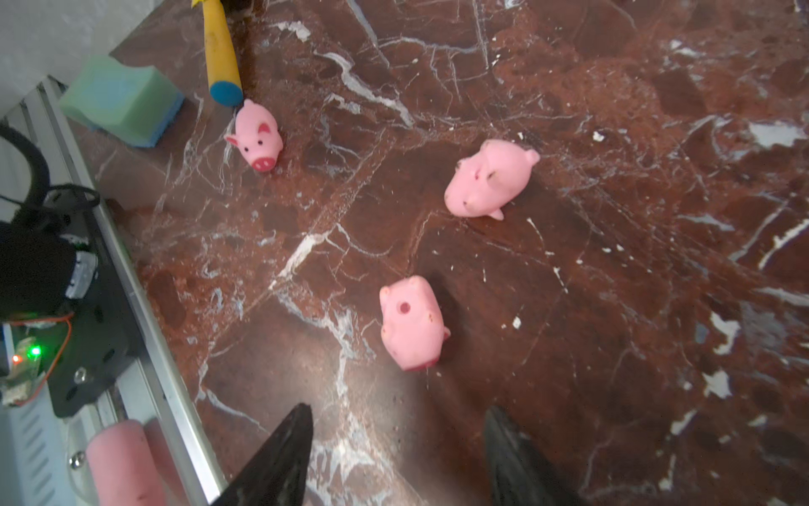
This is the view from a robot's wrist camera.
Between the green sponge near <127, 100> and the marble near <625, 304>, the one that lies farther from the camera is the green sponge.
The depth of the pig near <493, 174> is 5 inches.
